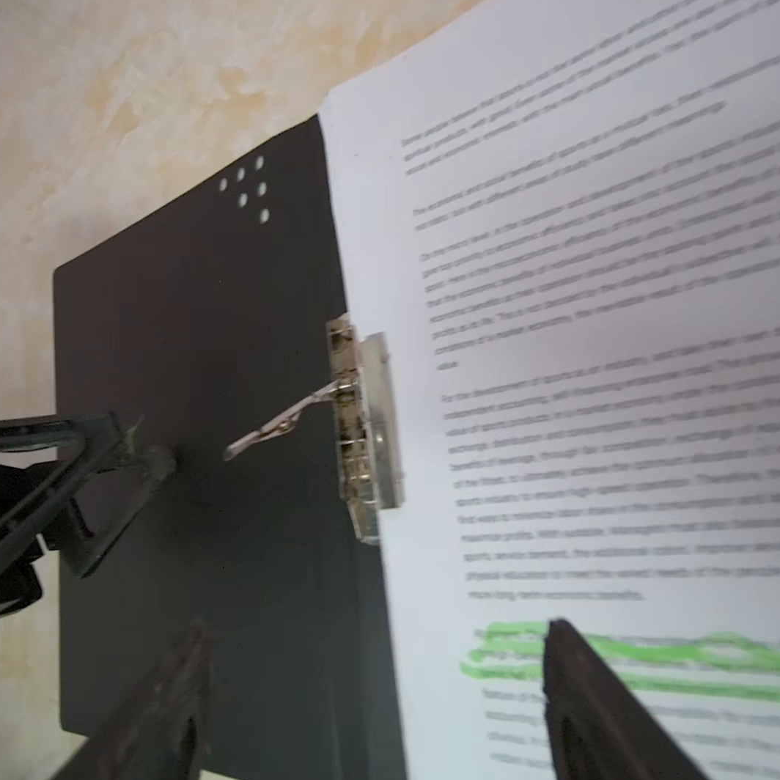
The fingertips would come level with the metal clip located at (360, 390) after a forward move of 0.13m.
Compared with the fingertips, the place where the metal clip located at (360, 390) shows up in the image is higher.
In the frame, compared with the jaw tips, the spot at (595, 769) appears lower.
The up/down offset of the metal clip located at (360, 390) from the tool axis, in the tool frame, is 0.02m down.
